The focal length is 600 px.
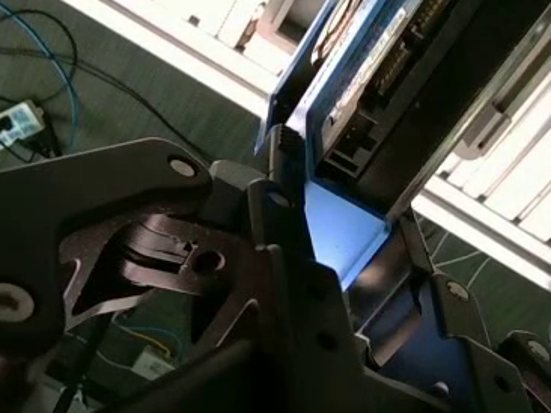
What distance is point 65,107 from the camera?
55.15 inches

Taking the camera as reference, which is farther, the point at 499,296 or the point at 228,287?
the point at 499,296

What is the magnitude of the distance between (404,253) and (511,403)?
47mm

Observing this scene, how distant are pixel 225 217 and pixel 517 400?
0.061 m

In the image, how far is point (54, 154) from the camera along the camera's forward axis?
4.663 feet

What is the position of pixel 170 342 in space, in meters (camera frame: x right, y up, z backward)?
(-0.300, -0.392, -1.696)

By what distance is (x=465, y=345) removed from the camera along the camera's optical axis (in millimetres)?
103

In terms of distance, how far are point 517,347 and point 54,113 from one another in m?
1.430

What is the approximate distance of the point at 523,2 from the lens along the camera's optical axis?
12.1 cm

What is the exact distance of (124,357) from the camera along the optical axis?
1.734 m

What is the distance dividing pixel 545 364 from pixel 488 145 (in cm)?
36.8

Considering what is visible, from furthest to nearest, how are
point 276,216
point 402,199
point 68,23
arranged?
point 68,23
point 402,199
point 276,216

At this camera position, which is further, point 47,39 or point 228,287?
point 47,39

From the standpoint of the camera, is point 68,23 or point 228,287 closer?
point 228,287

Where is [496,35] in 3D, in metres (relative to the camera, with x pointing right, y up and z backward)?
(0.046, 0.035, -0.124)

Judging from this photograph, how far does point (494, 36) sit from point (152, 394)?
0.099m

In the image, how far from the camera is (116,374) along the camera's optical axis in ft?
5.804

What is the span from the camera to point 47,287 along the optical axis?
0.074m

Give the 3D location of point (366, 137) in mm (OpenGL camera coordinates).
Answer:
(21, 16, -137)

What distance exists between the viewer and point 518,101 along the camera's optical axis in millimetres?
456

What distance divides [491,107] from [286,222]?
0.382 m

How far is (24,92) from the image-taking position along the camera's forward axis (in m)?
1.387

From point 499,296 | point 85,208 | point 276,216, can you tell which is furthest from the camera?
point 499,296
